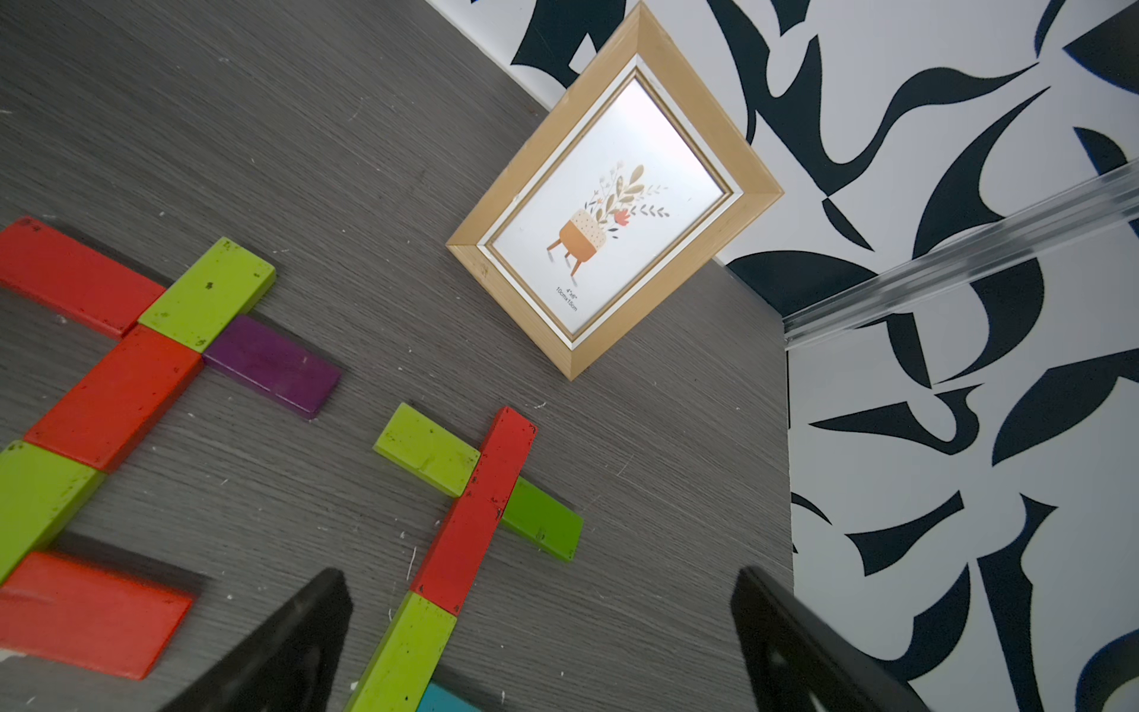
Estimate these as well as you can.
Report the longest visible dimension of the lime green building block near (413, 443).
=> approximately 5.8 cm
